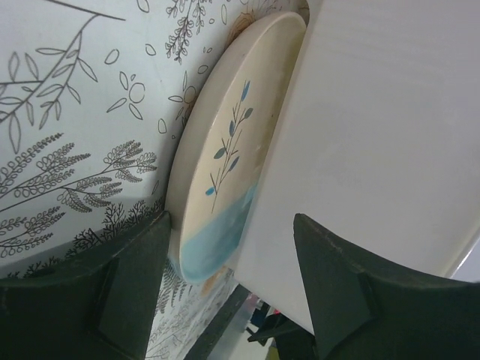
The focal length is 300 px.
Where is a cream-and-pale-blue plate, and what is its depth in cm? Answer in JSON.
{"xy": [220, 155], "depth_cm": 18.4}
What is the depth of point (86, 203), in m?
0.107
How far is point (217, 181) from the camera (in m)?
0.194
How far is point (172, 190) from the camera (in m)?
0.147
